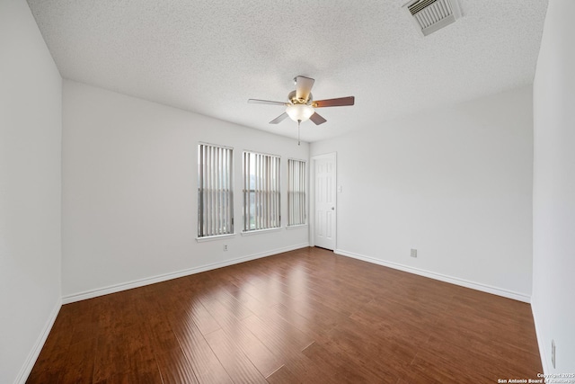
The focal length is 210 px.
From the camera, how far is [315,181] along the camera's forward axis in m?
5.26

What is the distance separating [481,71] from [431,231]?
2.18 metres

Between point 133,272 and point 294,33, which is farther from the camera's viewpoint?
point 133,272

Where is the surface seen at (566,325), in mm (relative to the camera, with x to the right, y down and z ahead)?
(1412, 673, 1070)

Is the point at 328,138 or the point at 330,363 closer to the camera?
the point at 330,363

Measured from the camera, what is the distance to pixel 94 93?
2.64 meters

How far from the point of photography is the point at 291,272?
11.5 feet

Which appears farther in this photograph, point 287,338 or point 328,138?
point 328,138

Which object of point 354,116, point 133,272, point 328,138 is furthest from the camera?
point 328,138

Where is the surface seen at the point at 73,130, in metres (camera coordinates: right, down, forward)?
(-2.54, -0.72, 2.51)

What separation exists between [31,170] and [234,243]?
2715mm

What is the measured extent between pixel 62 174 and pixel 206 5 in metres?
2.47

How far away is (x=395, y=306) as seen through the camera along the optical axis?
7.98ft

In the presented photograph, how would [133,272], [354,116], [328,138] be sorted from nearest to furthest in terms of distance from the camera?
[133,272], [354,116], [328,138]

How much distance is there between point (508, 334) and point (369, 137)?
3.24m

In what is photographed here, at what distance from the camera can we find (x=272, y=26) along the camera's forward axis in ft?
5.50

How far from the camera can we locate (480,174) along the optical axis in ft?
9.39

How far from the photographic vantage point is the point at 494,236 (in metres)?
2.76

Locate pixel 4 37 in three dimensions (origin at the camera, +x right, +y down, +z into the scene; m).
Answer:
(-1.71, -0.93, 1.27)

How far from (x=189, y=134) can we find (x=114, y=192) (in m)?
1.32

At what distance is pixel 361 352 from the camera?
1.70 meters

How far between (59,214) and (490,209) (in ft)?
17.2

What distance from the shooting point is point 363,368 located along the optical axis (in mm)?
1551
